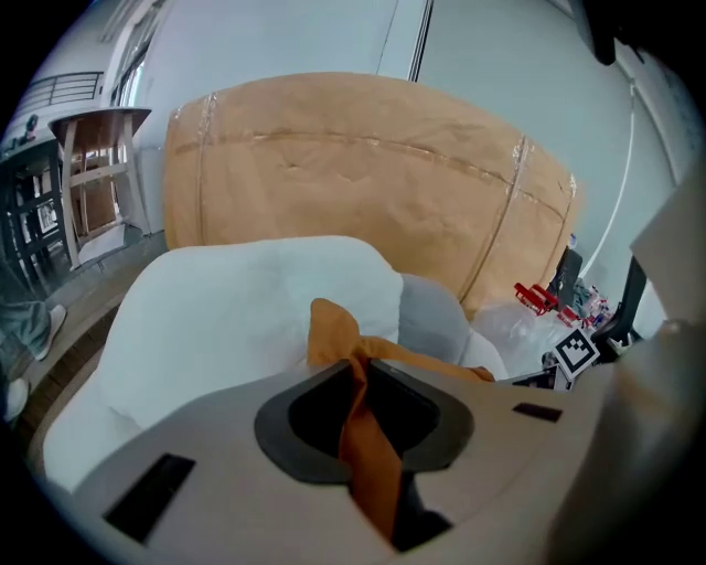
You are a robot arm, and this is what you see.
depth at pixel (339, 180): 48 centimetres
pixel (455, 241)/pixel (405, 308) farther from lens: Pixel (455, 241)
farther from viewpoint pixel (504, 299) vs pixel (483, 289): Pixel (483, 289)
